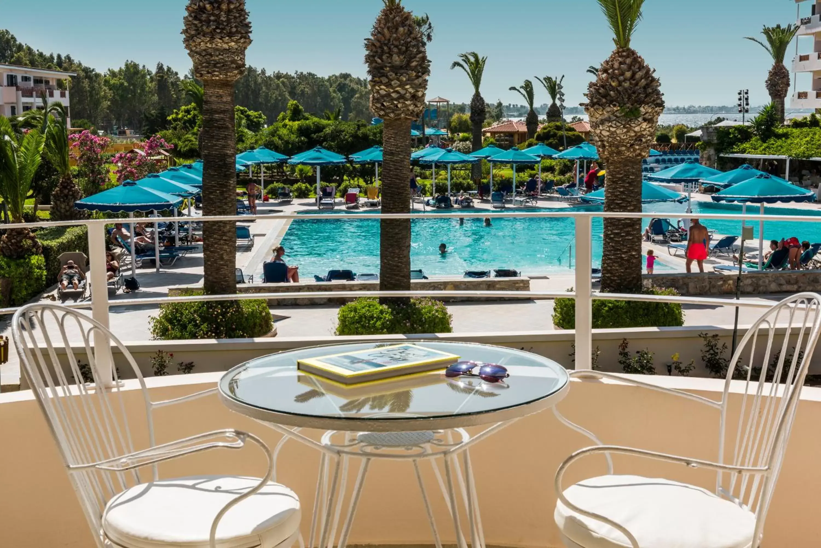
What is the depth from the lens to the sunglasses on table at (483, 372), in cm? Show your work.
Edge pixels: (446, 368), (509, 375)
True span parallel to the image plane ≈ 20.9 cm
Apparent span = √((509 - 446)² + (375 - 368)²) = 63 px
Focal length ≈ 840 px
Depth = focal length × true span / apparent span = 840 × 20.9 / 63 = 278.7 cm
